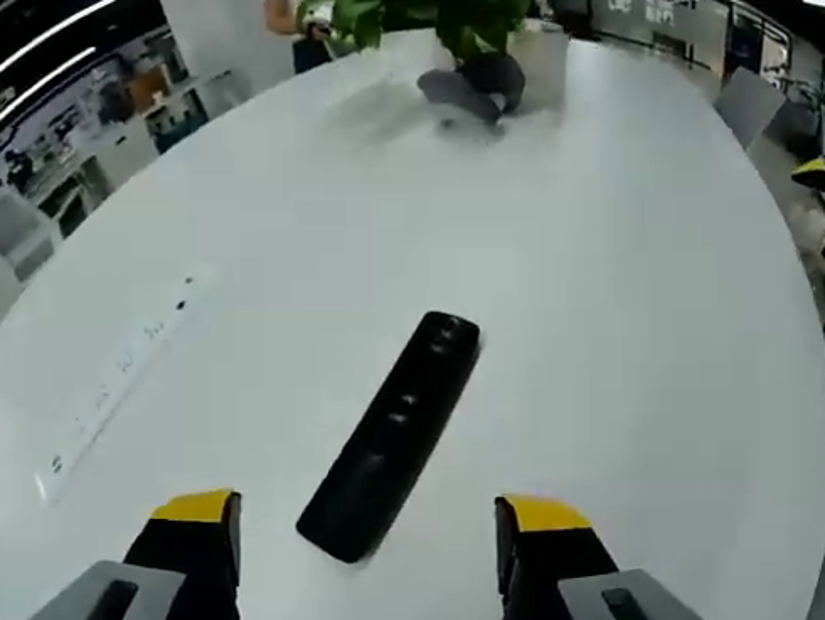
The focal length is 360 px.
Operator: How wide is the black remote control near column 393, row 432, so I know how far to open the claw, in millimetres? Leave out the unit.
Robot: 42
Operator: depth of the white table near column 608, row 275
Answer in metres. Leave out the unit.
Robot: 0.225
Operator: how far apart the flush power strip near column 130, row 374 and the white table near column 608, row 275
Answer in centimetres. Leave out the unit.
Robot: 40.7
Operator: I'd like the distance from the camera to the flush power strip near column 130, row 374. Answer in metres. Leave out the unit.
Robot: 0.265
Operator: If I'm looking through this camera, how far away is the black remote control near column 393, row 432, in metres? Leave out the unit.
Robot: 0.182
